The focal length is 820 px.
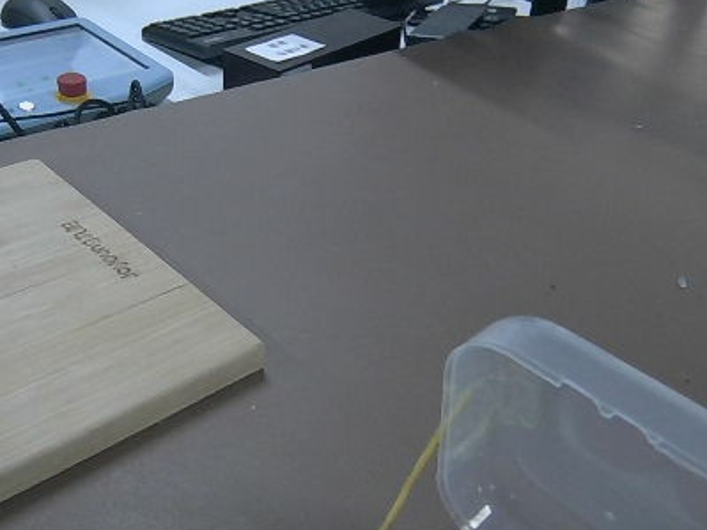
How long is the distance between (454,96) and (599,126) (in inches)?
4.98

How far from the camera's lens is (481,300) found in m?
0.483

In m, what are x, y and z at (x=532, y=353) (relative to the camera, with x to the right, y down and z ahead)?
(0.049, 0.024, 0.227)

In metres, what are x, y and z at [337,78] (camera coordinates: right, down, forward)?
(-0.015, -0.167, 0.751)

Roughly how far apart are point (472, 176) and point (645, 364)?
0.713 ft

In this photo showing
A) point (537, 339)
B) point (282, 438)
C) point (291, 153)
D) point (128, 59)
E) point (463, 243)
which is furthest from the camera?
point (128, 59)

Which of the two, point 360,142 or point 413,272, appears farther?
point 360,142

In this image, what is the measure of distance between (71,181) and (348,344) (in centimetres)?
24.0

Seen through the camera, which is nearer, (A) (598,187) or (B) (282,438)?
(B) (282,438)

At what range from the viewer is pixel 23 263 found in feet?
1.441

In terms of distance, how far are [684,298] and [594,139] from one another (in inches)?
8.87

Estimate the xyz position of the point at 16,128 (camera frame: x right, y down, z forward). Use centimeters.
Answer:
(-24.9, -10.1, 60.3)

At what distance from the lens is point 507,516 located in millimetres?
280

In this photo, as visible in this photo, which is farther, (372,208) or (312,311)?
(372,208)

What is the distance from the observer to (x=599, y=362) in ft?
0.745

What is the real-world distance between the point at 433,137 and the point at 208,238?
0.237 metres

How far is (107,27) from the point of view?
3.617 ft

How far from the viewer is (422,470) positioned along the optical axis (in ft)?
1.203

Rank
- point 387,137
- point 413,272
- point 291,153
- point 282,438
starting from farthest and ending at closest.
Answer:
point 387,137, point 291,153, point 413,272, point 282,438

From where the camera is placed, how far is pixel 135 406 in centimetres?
35.9

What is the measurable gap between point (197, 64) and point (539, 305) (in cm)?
66.9

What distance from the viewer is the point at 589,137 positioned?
69.8cm

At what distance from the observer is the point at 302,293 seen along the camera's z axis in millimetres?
471
